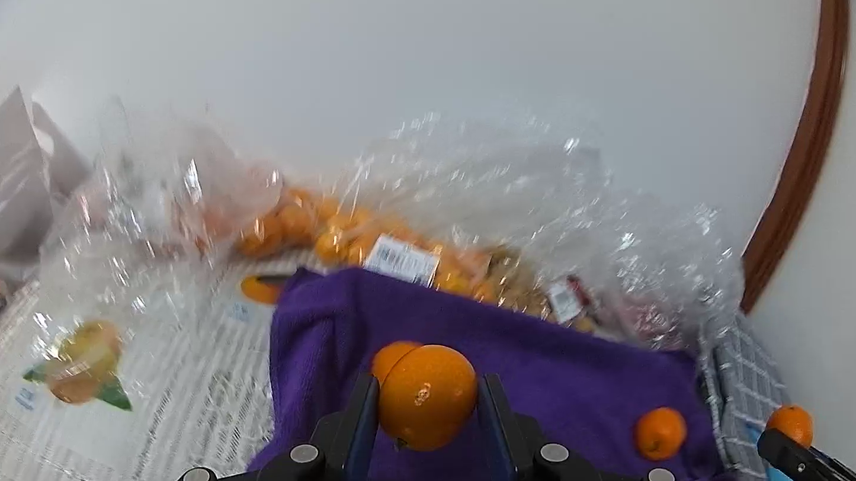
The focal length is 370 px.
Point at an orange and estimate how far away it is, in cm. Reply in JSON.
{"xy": [428, 392], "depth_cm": 10.6}
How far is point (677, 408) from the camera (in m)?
0.27
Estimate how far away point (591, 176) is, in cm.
36.6
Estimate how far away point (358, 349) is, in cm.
22.8
